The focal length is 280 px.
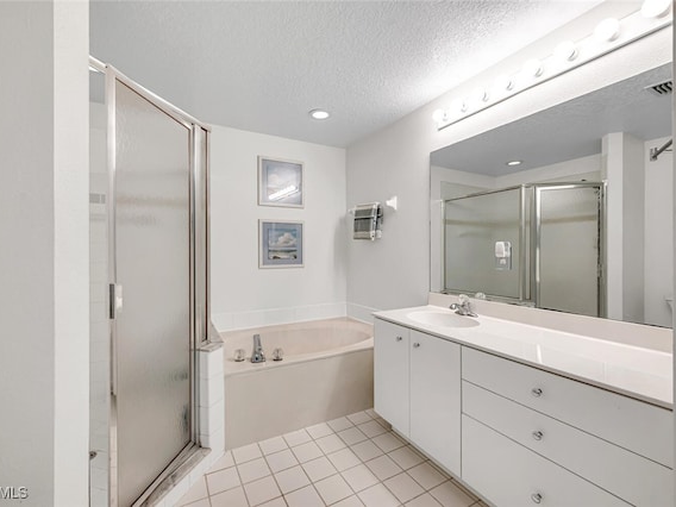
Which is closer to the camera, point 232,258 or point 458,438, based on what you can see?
point 458,438

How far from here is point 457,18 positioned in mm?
1344

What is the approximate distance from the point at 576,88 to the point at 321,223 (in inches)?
82.2

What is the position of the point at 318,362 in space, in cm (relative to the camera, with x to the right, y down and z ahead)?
(-14, 76, 198)

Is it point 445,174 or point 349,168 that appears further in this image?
point 349,168

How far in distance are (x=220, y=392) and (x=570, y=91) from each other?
2.43 meters

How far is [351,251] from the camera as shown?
9.97 feet

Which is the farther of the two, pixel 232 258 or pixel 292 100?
pixel 232 258

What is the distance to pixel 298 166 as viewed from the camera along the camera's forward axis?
2803mm

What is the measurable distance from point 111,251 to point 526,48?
2231mm

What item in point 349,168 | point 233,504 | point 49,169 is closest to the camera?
point 49,169

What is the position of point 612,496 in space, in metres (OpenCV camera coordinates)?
(0.84, 0.74, 0.91)

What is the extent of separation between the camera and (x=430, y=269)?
7.09 ft

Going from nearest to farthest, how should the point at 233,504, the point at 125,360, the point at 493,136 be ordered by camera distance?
the point at 125,360, the point at 233,504, the point at 493,136

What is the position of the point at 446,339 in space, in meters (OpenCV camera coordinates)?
(0.53, 0.42, 1.42)

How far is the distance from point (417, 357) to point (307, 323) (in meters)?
1.45

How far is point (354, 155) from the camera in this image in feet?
9.70

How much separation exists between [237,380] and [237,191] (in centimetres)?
159

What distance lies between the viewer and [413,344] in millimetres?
1600

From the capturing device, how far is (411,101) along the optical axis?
2106mm

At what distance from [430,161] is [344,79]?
0.84m

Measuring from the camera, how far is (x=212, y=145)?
2.40m

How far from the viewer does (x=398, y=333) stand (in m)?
1.71
